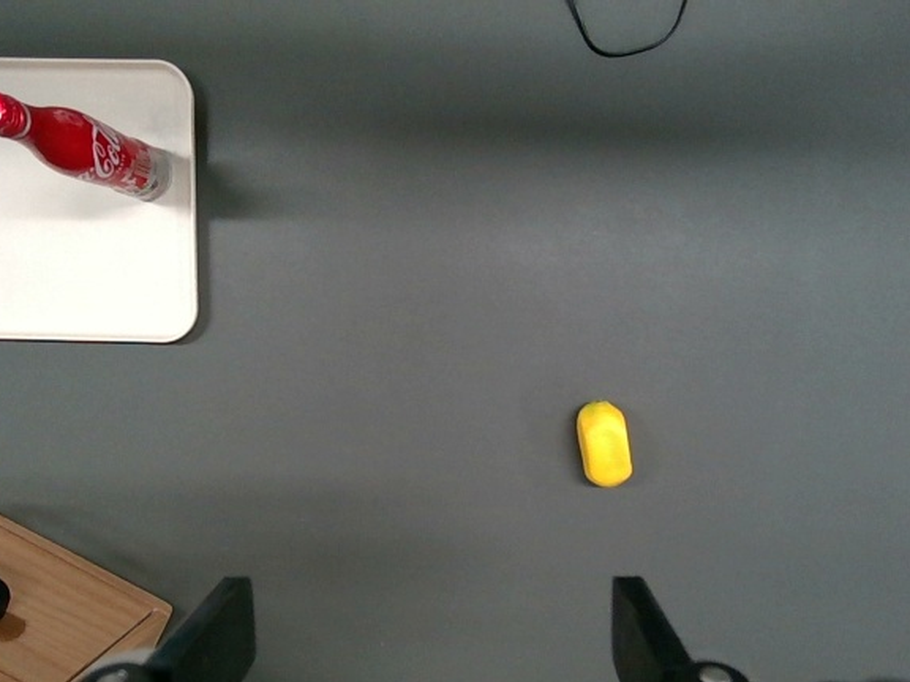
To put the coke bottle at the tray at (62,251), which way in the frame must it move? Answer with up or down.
down

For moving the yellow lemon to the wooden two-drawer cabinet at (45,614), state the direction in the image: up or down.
down

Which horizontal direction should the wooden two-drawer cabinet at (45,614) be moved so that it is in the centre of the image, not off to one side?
right

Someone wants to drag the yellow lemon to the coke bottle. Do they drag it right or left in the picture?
left

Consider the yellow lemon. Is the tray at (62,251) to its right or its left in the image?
left

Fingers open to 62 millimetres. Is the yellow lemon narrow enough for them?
yes

